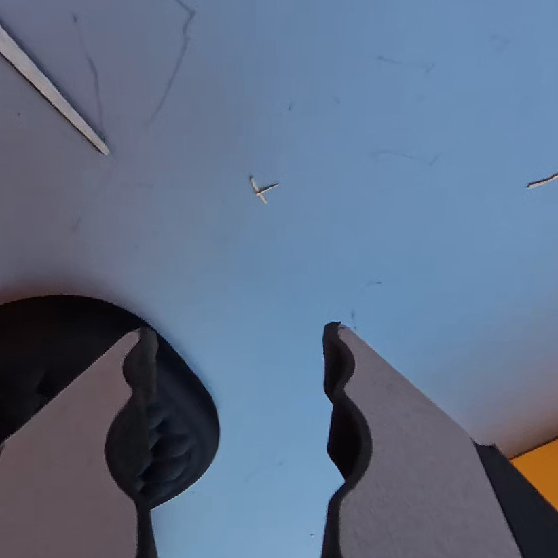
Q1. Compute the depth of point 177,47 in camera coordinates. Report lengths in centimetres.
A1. 15.6cm

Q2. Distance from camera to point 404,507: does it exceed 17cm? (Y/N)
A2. N

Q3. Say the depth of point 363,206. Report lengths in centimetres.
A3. 20.1cm

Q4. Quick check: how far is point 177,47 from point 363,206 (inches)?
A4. 3.1in

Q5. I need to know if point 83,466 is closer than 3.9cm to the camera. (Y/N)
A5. N

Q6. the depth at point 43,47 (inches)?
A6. 5.8in

